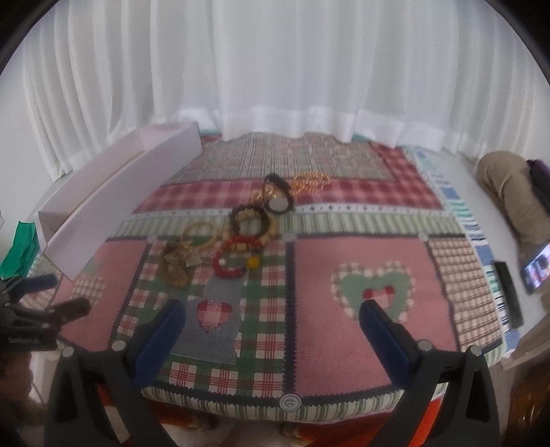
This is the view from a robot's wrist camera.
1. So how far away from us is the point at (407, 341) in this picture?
6.5 centimetres
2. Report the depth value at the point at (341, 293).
25.6 centimetres
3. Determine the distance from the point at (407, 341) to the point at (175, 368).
24.2 centimetres
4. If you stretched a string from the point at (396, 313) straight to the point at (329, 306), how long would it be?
9.2 centimetres
